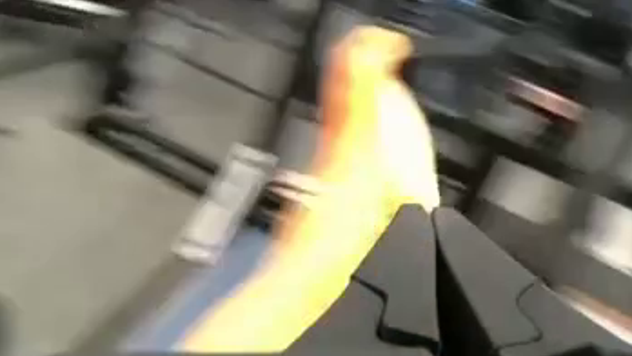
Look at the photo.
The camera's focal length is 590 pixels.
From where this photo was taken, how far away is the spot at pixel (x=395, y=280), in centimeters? 7.4 cm
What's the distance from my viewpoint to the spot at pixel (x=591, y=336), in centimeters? 5.9 cm
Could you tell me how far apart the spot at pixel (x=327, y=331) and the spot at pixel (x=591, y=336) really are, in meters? 0.027 m
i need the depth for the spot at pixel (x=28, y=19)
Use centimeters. 234.0 cm
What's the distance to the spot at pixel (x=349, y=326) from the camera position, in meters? 0.064 m
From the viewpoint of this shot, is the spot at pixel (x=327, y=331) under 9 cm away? Yes
